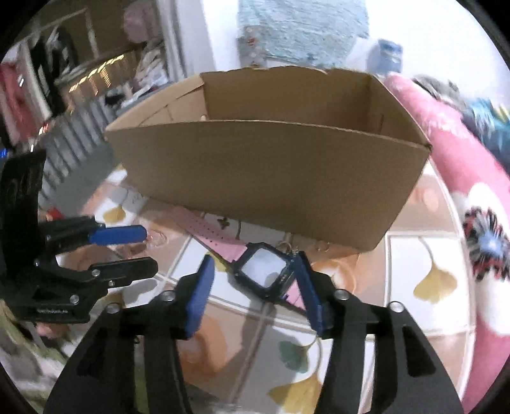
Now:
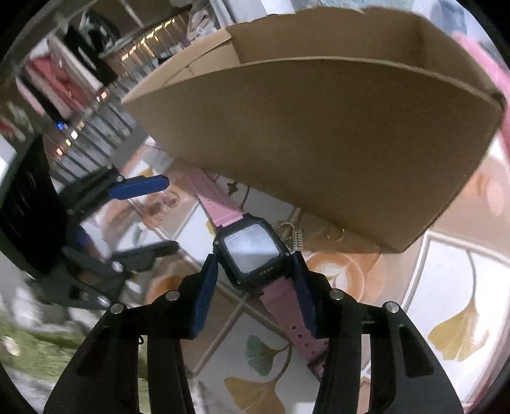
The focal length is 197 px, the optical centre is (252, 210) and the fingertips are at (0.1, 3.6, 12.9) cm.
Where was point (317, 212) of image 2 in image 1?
[303, 233]
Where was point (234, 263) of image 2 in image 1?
[255, 283]
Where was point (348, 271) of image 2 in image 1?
[340, 271]
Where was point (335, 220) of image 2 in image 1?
[318, 237]
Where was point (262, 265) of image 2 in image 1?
[278, 276]
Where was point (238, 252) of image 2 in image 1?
[257, 274]
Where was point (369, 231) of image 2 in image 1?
[347, 240]
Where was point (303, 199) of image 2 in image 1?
[290, 225]
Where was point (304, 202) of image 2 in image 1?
[291, 228]
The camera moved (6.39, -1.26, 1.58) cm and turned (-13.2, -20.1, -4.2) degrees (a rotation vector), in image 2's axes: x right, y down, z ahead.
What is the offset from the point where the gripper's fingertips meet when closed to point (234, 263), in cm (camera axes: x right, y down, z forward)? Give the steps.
Match in image 1: (255, 283)
Lens distortion: small
Corrected for the turn = (255, 283) rotated by (13.2, 20.1, 4.2) degrees = (322, 240)
Parallax in x = 322 − 234 = 88 px
Pixels from centre = 322 − 252 = 70 px
Depth = (focal length × move right − pixels from centre × move ahead) / parallax = (197 × 6.39 − 70 × 1.58) / 88 = (1258.83 − 110.6) / 88 = 1148.23 / 88 = 13.0 cm
Right of the camera = (x − centre x) × depth / focal length = (234 − 252) × 13.0 / 197 = -1.2 cm
Down from the camera = (y − centre y) × depth / focal length = (263 − 210) × 13.0 / 197 = 3.5 cm
Offset = (right, down, depth) − fingertips = (-1.2, 3.5, 13.0) − (0.1, 3.6, 12.9) = (-1.3, -0.1, 0.1) cm
Between the fingers? yes
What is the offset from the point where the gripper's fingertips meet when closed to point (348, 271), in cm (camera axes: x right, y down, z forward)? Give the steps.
Match in image 1: (340, 271)
Lens distortion: significant, but it mostly cancels in the depth
Corrected for the turn = (340, 271) rotated by (13.2, 20.1, 4.2) degrees = (430, 243)
Parallax in x = 430 − 348 = 82 px
Pixels from centre = 430 − 252 = 178 px
Depth = (focal length × move right − pixels from centre × move ahead) / parallax = (197 × 6.39 − 178 × 1.58) / 82 = (1258.83 − 281.24) / 82 = 977.59 / 82 = 11.9 cm
Right of the camera ≈ 6.6 cm
Down from the camera ≈ 4.2 cm
Offset = (right, down, depth) − fingertips = (6.6, 4.2, 11.9) − (0.1, 3.6, 12.9) = (6.5, 0.6, -1.0) cm
Between the fingers? no
